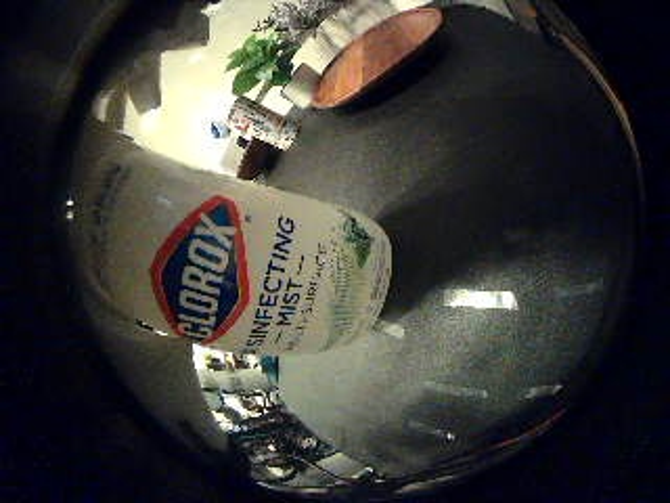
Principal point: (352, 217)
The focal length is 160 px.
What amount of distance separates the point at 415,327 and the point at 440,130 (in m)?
0.156

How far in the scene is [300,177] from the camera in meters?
0.271

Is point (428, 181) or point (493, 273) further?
point (428, 181)

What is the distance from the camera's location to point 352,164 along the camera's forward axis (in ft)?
0.591

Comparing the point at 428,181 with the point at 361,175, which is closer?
the point at 428,181

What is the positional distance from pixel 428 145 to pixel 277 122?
355mm

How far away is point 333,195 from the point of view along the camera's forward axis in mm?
189

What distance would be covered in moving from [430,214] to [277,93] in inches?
28.88

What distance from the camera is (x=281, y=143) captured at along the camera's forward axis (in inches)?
13.87

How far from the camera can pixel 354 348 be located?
115 mm

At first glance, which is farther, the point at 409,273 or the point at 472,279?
the point at 409,273

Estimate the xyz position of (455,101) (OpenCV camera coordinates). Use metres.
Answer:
(0.091, -0.102, 0.109)

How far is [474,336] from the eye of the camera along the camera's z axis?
64 mm

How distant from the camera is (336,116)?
0.244 m

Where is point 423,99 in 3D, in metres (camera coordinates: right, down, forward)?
(0.070, -0.117, 0.133)

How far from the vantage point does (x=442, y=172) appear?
4.24 inches

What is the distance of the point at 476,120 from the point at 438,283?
12.8 centimetres
